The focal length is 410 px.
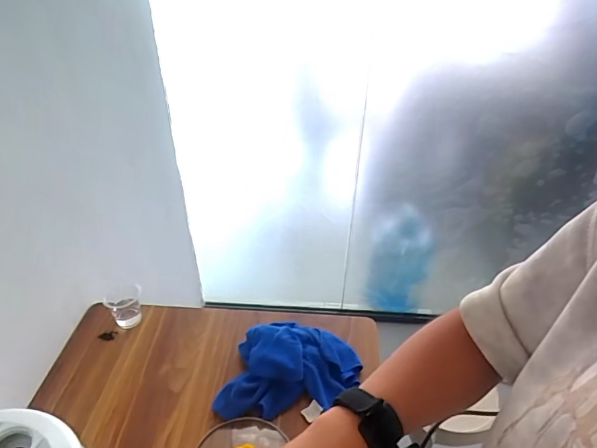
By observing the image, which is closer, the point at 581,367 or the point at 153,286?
the point at 581,367

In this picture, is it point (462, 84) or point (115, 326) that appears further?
point (462, 84)

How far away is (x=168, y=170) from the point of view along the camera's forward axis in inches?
59.20

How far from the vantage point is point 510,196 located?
55.78 inches

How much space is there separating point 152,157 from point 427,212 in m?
1.006

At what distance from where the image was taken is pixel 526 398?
30.6 cm

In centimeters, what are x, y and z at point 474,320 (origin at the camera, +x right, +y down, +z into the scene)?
(15.6, 8.5, 36.1)

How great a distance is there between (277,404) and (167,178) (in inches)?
41.41

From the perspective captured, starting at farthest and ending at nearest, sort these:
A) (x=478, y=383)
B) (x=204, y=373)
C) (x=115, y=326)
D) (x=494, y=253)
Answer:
1. (x=494, y=253)
2. (x=115, y=326)
3. (x=204, y=373)
4. (x=478, y=383)

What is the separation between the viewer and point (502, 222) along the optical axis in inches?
58.79

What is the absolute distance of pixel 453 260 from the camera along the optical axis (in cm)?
161.0

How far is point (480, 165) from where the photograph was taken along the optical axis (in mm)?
1394

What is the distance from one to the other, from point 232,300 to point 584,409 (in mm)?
1722

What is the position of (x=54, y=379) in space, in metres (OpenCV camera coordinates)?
(-0.456, 0.291, 0.763)

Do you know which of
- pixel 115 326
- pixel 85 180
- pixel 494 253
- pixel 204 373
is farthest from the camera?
pixel 494 253

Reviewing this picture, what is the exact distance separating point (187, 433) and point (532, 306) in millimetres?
578

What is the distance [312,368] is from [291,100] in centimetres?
67.1

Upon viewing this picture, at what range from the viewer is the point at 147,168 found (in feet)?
4.701

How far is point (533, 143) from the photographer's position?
4.293ft

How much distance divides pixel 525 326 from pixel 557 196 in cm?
128.7

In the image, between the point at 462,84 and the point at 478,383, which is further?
the point at 462,84

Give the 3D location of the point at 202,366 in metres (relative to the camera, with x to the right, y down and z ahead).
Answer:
(-0.179, 0.267, 0.764)

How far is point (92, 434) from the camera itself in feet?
2.171
